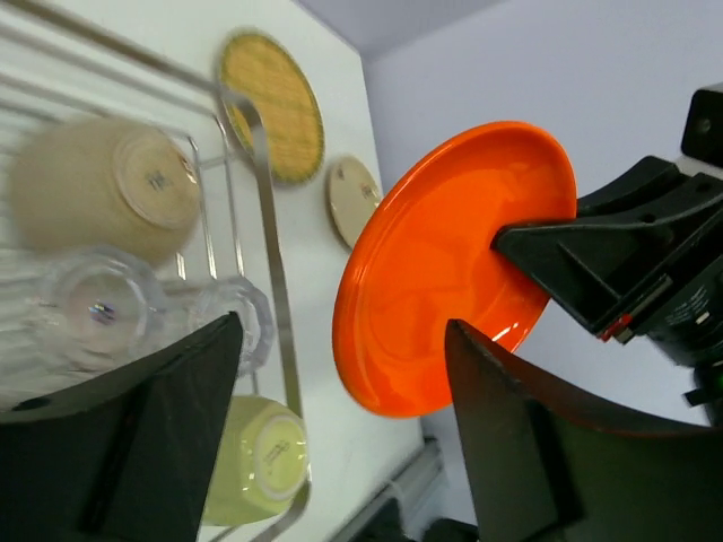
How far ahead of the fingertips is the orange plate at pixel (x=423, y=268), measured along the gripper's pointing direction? roughly 48mm
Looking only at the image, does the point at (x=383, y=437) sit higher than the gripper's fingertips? no
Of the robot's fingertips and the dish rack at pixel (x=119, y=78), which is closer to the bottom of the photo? the robot's fingertips
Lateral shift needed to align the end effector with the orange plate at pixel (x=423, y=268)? right by 34mm
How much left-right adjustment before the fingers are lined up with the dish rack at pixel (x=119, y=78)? left by 198mm
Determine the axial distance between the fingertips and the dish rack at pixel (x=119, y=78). roughly 273mm
